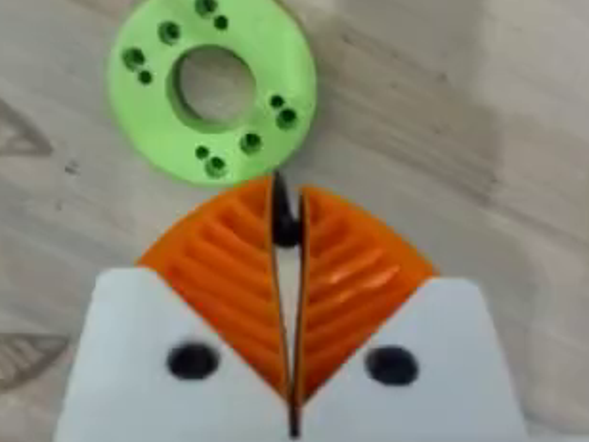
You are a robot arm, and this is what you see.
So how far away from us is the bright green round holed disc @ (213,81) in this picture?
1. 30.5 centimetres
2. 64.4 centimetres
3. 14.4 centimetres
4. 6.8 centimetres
1. 30.5 centimetres
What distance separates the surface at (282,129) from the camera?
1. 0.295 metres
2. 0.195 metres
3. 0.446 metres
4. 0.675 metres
1. 0.295 metres
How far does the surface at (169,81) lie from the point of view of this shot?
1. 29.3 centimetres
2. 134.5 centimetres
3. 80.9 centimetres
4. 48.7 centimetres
1. 29.3 centimetres
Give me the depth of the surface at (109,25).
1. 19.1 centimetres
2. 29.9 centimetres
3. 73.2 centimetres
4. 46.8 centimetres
2. 29.9 centimetres
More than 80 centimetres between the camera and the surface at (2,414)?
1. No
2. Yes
1. No
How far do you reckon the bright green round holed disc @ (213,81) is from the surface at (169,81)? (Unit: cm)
2.1 centimetres
